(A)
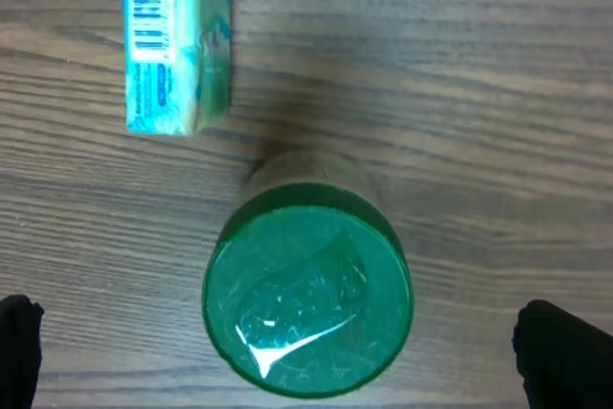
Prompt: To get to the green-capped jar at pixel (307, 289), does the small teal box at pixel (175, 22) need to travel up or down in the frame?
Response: Down

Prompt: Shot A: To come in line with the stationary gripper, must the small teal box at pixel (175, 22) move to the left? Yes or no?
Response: No

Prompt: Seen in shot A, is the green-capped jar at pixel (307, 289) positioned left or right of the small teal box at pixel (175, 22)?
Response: Right

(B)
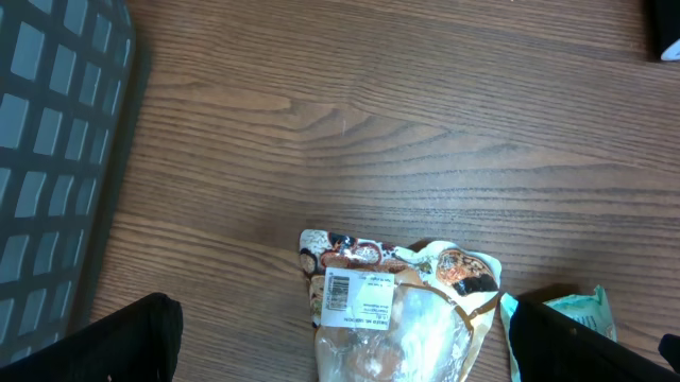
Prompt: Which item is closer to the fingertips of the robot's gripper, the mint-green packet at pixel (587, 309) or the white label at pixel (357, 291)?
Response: The white label

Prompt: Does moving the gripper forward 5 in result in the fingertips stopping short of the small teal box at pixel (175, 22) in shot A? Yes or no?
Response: No

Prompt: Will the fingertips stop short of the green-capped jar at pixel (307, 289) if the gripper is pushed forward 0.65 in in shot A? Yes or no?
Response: Yes

